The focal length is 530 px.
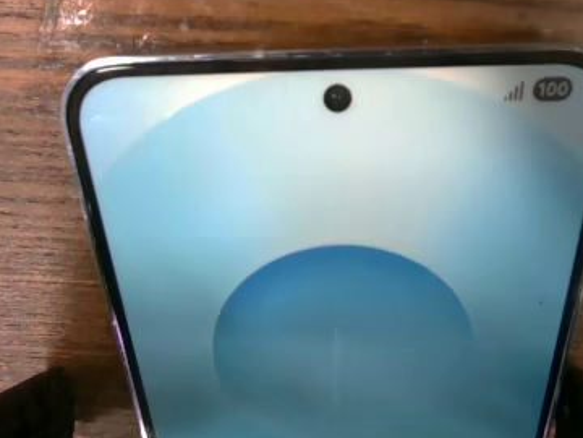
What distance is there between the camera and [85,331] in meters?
0.093

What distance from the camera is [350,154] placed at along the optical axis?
2.87 inches

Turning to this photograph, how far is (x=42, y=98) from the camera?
7.6cm

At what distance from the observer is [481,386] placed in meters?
0.090

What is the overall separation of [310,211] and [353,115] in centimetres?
1.5

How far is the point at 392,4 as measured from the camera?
6.8 centimetres

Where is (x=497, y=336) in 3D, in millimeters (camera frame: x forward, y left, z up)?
(86, -35, -20)

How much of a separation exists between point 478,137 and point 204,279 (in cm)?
4.6

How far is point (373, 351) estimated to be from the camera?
0.087 metres

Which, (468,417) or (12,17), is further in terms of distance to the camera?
(468,417)

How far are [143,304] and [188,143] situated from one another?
28mm

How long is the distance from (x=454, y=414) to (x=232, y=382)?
40 mm

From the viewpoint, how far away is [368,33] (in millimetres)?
69

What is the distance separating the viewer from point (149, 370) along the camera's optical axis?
0.091 m

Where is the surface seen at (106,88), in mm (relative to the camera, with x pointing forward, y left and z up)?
(71, 24, 17)

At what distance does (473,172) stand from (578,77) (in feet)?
0.061

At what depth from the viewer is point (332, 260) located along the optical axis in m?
0.080

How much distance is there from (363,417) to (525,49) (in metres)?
0.066

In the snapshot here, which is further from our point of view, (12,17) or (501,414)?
(501,414)

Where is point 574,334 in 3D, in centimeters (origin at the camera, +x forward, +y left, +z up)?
(9.0, -5.0, -2.1)
